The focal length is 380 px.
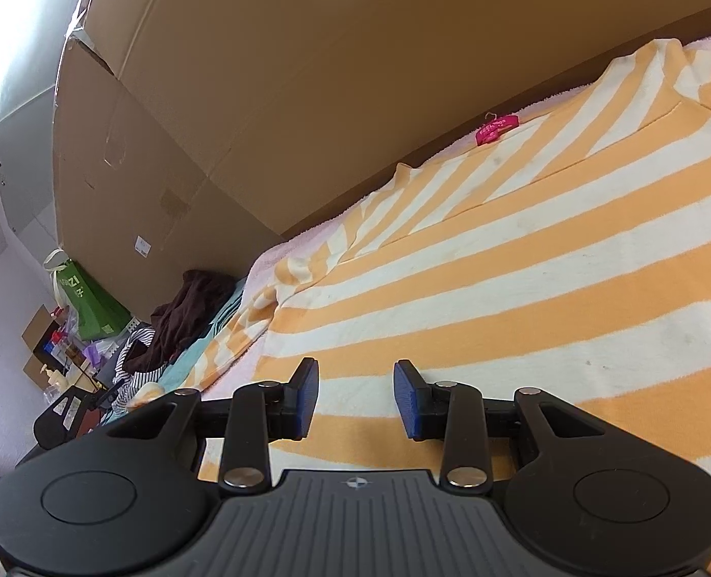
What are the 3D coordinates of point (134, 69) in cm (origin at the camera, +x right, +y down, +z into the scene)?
(-29.4, -28.8, 37.4)

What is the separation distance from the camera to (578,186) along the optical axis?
17.8 cm

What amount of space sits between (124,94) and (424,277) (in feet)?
1.726

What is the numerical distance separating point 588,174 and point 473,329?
11.2 centimetres

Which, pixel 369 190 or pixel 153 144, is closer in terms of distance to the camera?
pixel 369 190

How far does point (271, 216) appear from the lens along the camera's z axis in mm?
511

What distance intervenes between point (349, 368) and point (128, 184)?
24.52 inches

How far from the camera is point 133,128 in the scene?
1.595 feet

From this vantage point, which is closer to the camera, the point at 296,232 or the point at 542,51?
the point at 542,51

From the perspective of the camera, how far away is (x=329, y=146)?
1.266ft

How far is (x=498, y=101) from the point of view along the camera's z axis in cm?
28.5

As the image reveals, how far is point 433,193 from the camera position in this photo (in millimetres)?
296

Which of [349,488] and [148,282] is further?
[148,282]

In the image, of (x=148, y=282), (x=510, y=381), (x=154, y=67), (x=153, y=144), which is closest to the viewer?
(x=510, y=381)

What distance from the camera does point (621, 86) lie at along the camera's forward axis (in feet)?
0.601

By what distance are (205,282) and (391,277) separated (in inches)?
22.08

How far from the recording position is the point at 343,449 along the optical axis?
16.8 centimetres

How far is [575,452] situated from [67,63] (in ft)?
2.403

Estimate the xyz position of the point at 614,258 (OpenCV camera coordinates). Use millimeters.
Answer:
(111, -12, 135)

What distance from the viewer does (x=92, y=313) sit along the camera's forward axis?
3.589 feet

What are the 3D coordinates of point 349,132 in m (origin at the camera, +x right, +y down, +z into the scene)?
(-0.007, -0.160, 0.364)

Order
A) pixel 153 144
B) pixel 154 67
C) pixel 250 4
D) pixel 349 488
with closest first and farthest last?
pixel 349 488, pixel 250 4, pixel 154 67, pixel 153 144

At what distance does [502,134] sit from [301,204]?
0.904 ft
